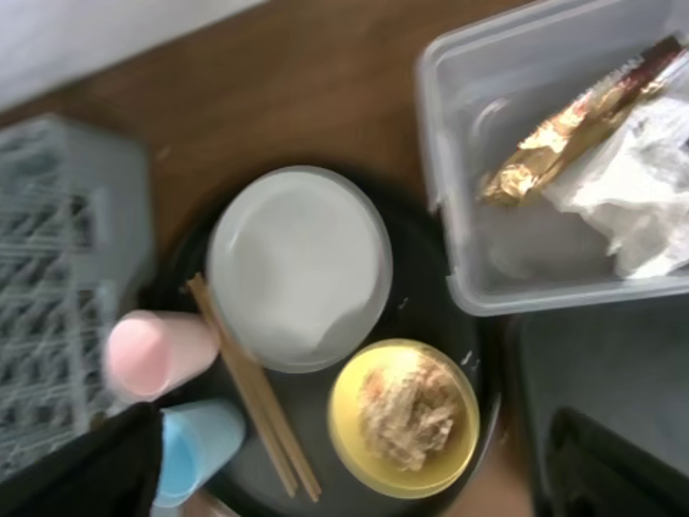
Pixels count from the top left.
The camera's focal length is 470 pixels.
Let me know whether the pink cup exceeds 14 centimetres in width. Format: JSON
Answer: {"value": false}
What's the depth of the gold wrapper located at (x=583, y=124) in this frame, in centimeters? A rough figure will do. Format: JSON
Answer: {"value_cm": 34}
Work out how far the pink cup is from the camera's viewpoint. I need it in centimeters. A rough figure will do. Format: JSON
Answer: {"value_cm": 42}
